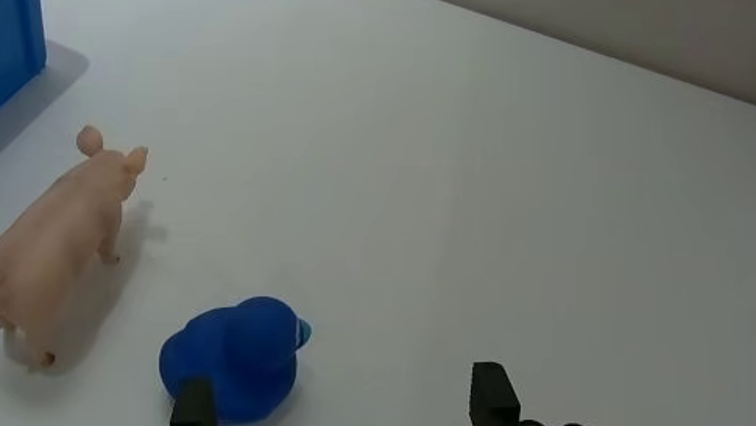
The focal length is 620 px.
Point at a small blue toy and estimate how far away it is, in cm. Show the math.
Location: (234, 356)
Endpoints: (185, 326), (292, 384)
Apparent span = sqrt((292 - 185)^2 + (384 - 326)^2) = 122 px
True span: about 4.3 cm
Depth = focal length * true span / apparent span = 620 * 4.3 / 122 = 21.9 cm
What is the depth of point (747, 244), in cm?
36.3
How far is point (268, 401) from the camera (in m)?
0.217
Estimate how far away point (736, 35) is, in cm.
47.2
